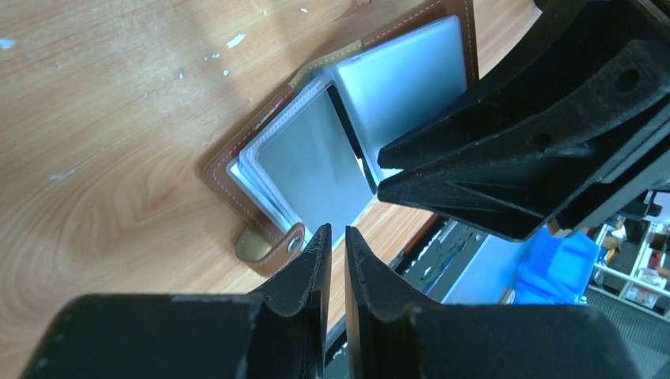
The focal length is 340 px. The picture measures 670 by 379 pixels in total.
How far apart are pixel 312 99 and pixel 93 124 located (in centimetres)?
8.7

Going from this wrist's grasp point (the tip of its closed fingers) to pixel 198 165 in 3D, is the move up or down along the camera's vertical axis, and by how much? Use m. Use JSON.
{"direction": "up", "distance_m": 0.029}

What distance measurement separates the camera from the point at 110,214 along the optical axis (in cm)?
12.5

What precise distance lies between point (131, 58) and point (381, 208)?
7.28 inches

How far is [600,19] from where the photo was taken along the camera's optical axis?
5.27 inches

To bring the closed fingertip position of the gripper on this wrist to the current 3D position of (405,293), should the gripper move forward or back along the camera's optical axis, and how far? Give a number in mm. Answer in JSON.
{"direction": "back", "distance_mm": 71}

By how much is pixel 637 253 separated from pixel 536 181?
5.255m

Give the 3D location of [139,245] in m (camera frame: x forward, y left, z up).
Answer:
(0.136, 0.081, -0.021)

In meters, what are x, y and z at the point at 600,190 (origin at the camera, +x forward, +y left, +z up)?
(0.150, -0.115, 0.001)

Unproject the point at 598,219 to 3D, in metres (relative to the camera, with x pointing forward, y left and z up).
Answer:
(0.160, -0.122, -0.013)

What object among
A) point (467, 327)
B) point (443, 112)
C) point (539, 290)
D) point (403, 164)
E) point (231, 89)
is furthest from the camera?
point (539, 290)

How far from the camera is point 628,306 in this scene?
160.49 inches

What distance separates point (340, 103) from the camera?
0.573ft

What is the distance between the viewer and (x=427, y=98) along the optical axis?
18.6cm

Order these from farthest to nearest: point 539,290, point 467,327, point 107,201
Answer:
1. point 539,290
2. point 107,201
3. point 467,327

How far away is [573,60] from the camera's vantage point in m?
0.146

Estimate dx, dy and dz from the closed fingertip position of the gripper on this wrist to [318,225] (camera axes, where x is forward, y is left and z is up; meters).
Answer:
(0.046, 0.011, -0.001)

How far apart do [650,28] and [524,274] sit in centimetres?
69.5

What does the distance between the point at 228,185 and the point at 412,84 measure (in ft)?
0.347

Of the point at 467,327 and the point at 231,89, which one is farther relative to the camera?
the point at 231,89

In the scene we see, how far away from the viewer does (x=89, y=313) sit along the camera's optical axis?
32 mm

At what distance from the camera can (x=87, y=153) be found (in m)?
0.114

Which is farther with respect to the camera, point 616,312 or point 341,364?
point 616,312

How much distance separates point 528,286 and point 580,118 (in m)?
0.718

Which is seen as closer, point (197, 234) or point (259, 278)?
point (197, 234)

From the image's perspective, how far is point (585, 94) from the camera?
122mm

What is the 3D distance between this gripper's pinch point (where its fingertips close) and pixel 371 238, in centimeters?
11.7
